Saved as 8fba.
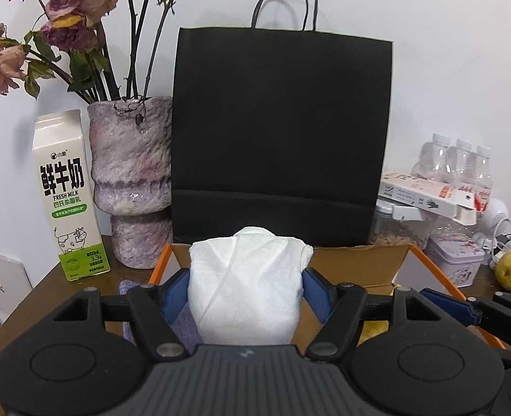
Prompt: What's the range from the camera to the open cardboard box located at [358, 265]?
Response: roughly 32.2 cm

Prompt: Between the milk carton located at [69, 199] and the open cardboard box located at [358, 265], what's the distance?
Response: roughly 38.5 cm

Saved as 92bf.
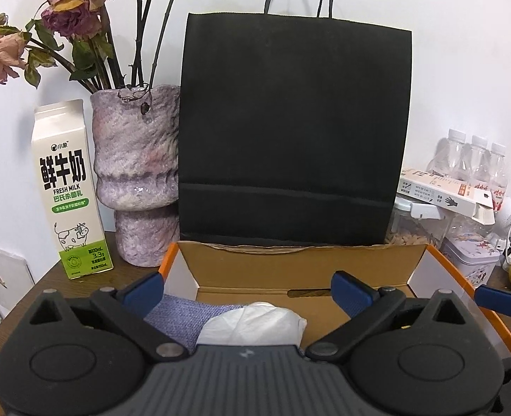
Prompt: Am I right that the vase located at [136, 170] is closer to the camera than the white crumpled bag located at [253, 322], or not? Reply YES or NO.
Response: NO

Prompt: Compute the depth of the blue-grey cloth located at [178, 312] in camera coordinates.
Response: roughly 19.4 cm

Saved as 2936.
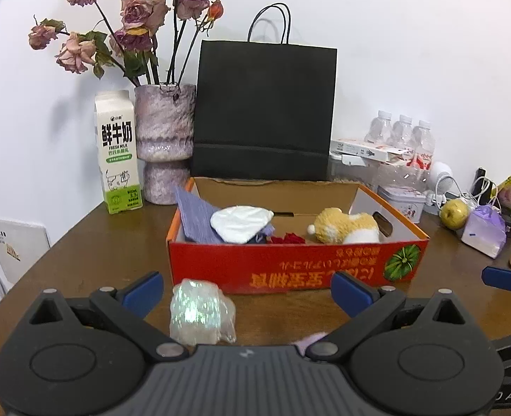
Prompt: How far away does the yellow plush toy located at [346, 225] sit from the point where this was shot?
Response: roughly 36.8 cm

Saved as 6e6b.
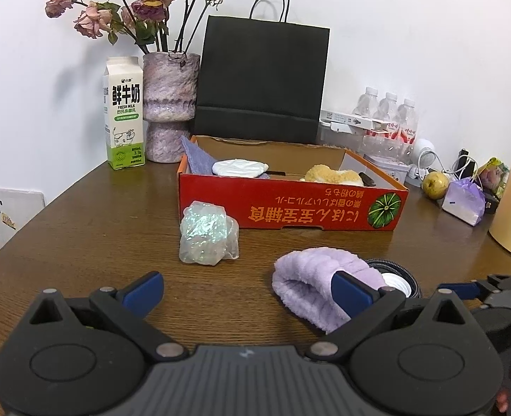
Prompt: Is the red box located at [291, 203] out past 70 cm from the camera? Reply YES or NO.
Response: NO

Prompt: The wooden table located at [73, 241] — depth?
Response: roughly 26.0 cm

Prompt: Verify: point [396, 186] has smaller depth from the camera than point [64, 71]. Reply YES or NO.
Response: YES

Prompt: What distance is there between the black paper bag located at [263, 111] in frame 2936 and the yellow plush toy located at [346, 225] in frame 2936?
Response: roughly 24.5 cm

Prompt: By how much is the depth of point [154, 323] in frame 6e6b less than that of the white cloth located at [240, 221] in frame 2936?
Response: 17.7 cm

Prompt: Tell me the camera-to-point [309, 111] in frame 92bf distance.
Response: roughly 25.4 cm

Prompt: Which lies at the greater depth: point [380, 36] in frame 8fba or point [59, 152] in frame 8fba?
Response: point [380, 36] in frame 8fba

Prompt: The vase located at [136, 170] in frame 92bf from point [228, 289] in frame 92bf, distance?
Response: roughly 17.5 cm

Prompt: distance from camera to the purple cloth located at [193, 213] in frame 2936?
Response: roughly 33.1 cm

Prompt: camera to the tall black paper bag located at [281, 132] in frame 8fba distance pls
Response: roughly 28.2 cm

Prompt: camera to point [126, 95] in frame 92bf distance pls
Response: roughly 23.9 cm

